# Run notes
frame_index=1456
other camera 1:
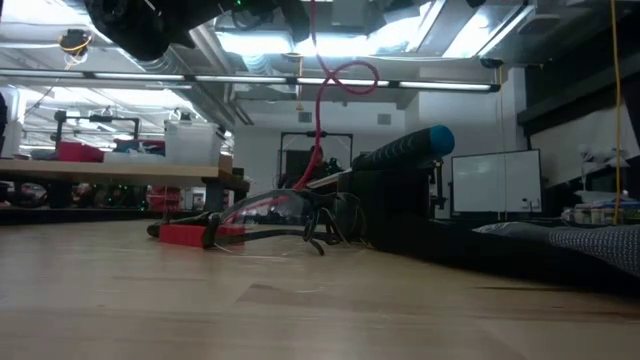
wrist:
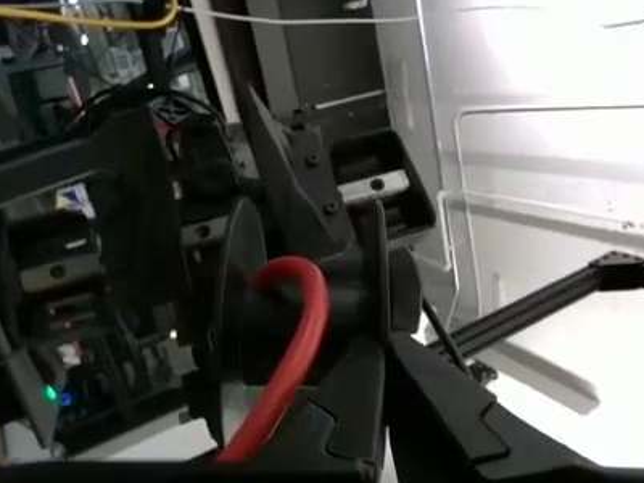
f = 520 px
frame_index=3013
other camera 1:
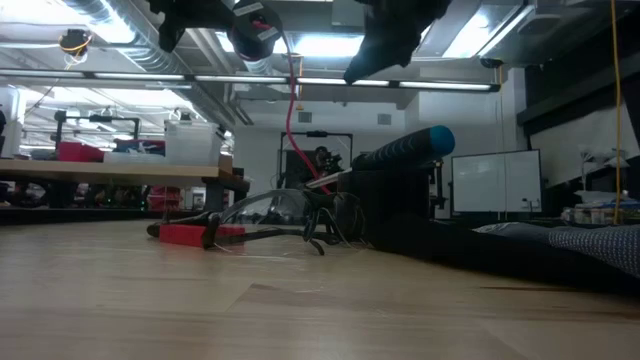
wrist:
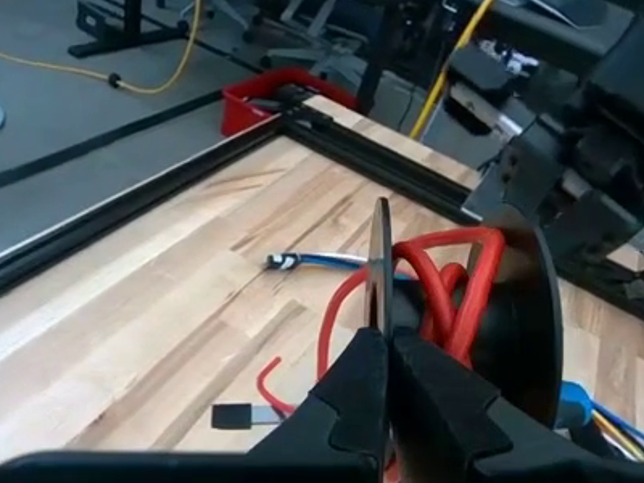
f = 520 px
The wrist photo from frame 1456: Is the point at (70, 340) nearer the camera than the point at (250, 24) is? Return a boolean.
True
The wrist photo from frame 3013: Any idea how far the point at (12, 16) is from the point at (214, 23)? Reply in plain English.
It comes to 4.0 feet.
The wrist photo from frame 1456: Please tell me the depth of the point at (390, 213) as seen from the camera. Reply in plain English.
I'd say 0.8 feet.
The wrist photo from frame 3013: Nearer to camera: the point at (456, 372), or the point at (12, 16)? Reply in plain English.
The point at (456, 372) is closer to the camera.
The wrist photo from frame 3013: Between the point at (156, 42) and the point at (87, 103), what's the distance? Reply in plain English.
It's about 3.3 feet.
